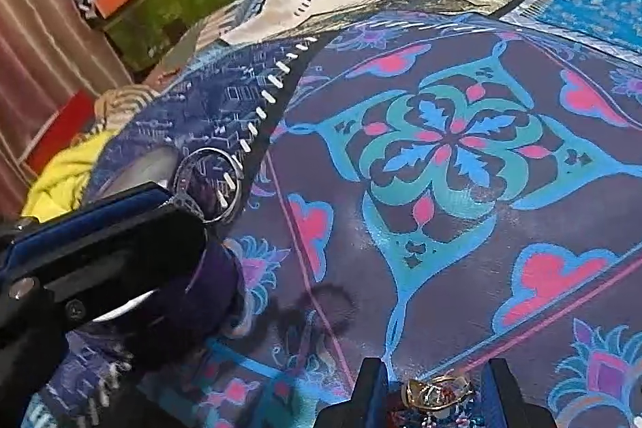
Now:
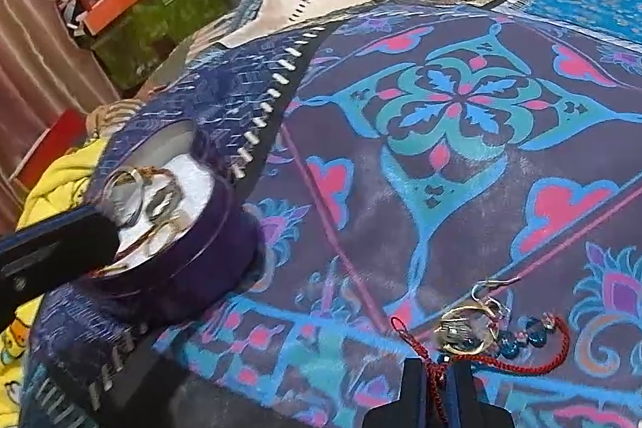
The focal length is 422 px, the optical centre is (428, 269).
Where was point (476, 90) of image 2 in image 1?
[469, 128]
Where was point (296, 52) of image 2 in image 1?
[285, 68]
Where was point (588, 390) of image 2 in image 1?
out of view
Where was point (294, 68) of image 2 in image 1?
[283, 86]
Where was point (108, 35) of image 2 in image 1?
[120, 16]
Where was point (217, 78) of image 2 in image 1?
[208, 90]
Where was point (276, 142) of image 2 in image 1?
[260, 171]
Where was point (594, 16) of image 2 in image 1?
[612, 24]
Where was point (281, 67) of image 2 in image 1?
[270, 83]
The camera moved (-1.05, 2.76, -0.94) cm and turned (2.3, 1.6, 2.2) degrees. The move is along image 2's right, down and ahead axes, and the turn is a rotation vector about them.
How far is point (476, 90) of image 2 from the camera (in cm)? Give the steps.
Match in image 1: (469, 128)
Lens distortion: too large to triangulate
Depth by eye ≈ 16.7 cm
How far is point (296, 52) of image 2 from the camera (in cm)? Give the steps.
Match in image 1: (285, 68)
Lens distortion: too large to triangulate
Depth by eye ≈ 21.6 cm
